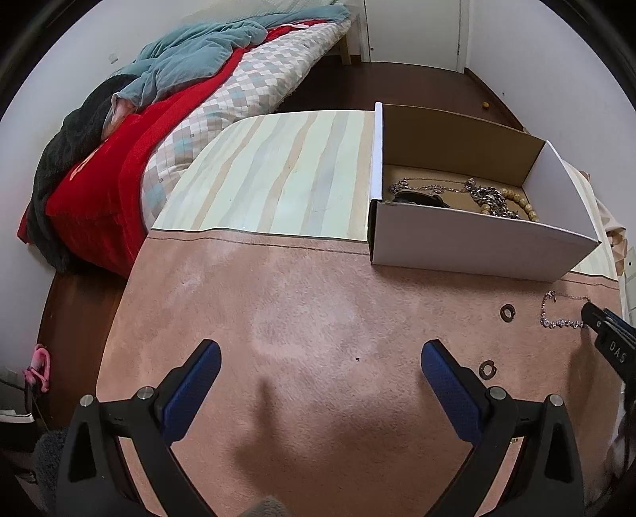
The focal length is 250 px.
What's the camera depth reading for the spot at pixel x=304, y=224? Spell it out. -> twenty centimetres
What's the camera depth reading for the spot at pixel x=316, y=234? Spell it out. -> twenty centimetres
What's the camera depth reading for the spot at pixel x=361, y=247? Spell it out. -> eighteen centimetres
What's the camera depth reading for the spot at pixel x=253, y=397? Spell it out. -> fourteen centimetres
